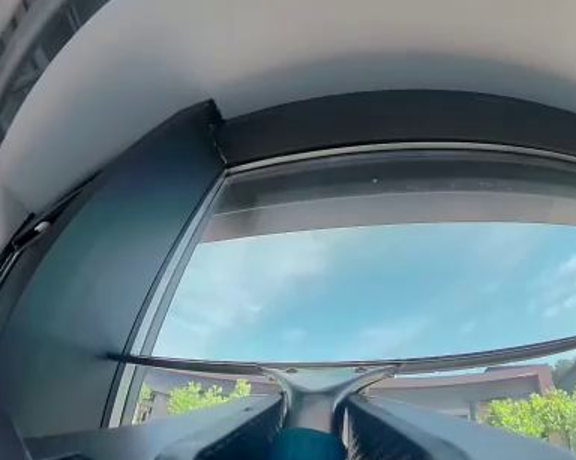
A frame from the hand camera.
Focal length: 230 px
Hey, which is nearer the camera, pixel column 294, row 197 or pixel column 392, row 128?
Answer:
pixel column 392, row 128
Give me the range from the camera to pixel column 389, row 144. Give it in inches. Number only.
Answer:
12.5
Distance of pixel column 194, row 204 from the lens? Give it in inches. Number only.
Answer:
12.2
Tell me the distance from the camera to pixel column 423, row 135. Give it in inches. Number only.
Answer:
11.8
